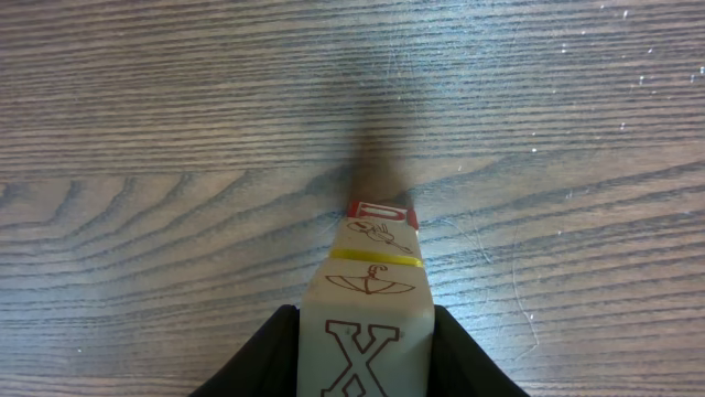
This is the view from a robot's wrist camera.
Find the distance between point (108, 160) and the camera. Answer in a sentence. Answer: That's 17.7cm.
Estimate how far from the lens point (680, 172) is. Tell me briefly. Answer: 15.3cm.
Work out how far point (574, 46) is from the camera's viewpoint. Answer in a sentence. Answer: I'd estimate 14.5cm.
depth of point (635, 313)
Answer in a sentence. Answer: It's 17.1cm away.
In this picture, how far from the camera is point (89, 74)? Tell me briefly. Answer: Roughly 16.7cm from the viewpoint.
